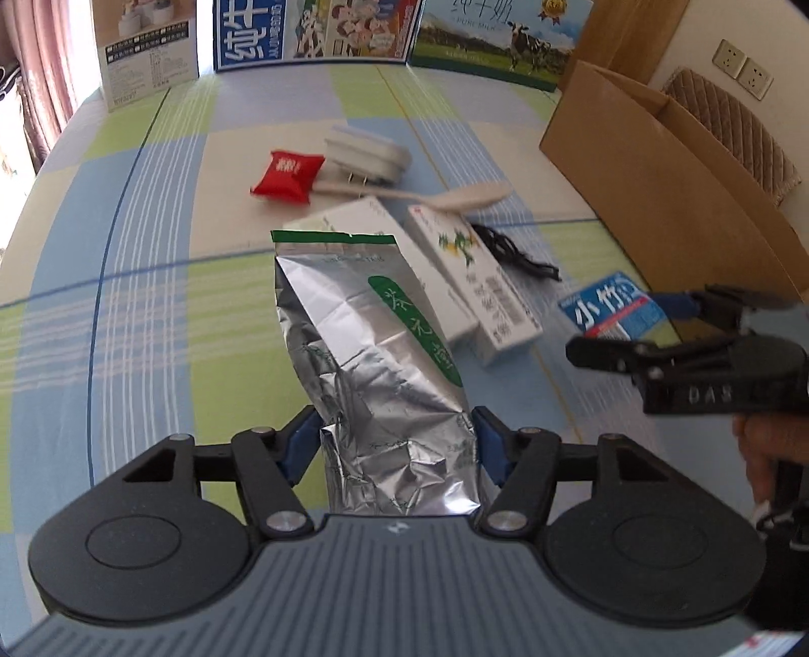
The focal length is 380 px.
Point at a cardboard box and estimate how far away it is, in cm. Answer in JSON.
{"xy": [692, 220], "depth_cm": 24.2}
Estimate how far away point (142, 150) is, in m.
0.283
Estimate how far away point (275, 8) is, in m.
0.333
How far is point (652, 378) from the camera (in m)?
0.135
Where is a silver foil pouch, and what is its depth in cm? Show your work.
Pixel: (372, 361)
Endpoints: (305, 390), (448, 351)
Apparent span = sqrt((448 - 305)^2 + (390 - 351)^2) = 148 px
True span ≈ 5.1 cm
Distance from the camera = focal length * true span / apparent span = 380 * 5.1 / 148 = 13.1 cm
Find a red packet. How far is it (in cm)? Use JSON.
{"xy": [287, 181], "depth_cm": 25.7}
